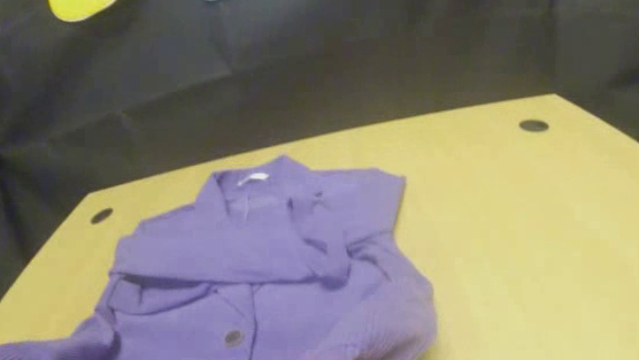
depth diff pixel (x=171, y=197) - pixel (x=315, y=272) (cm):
26.8
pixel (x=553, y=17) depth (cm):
55.3
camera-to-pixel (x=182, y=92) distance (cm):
67.8
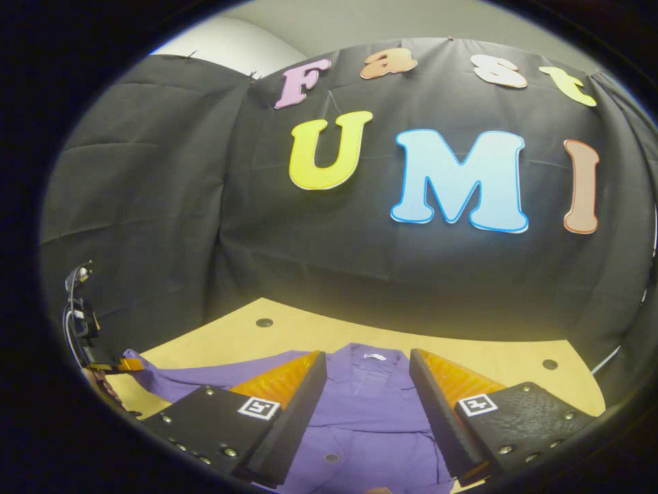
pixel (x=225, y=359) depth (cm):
41.9
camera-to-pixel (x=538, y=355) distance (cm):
31.5
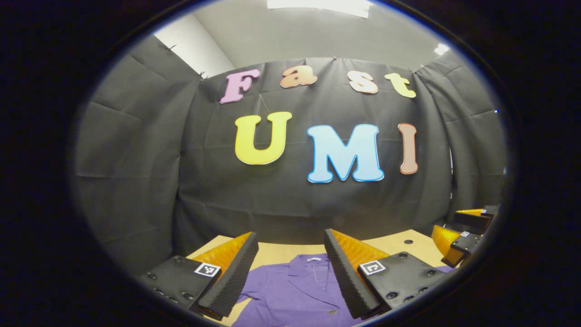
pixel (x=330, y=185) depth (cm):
70.3
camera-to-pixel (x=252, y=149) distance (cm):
80.7
